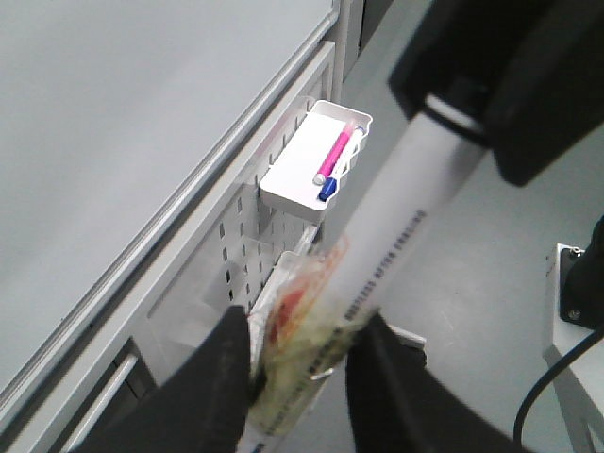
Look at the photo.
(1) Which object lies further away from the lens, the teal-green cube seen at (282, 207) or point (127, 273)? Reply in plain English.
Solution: I don't see the teal-green cube anywhere in the frame.
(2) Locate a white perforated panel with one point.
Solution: (226, 265)
